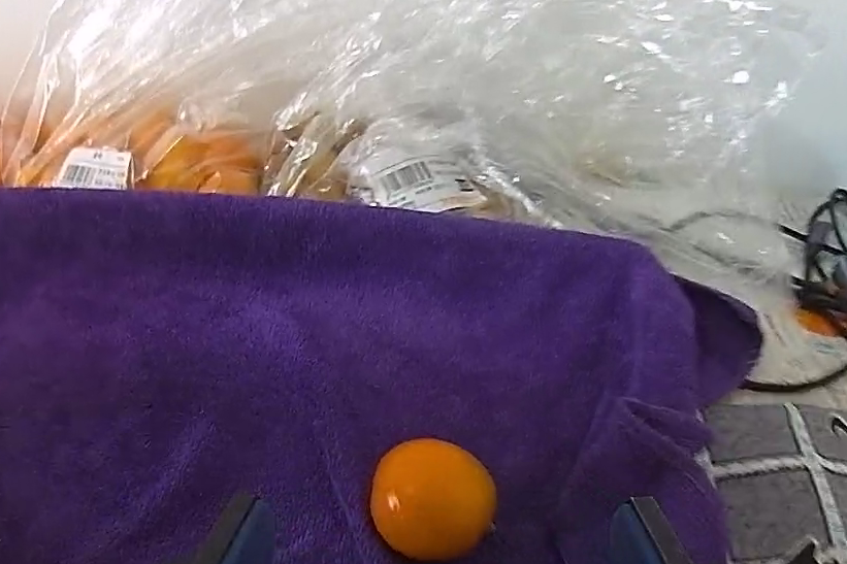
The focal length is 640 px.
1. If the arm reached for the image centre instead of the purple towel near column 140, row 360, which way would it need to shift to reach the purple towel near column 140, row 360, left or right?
left
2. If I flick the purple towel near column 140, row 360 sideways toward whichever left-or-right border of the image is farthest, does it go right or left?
right
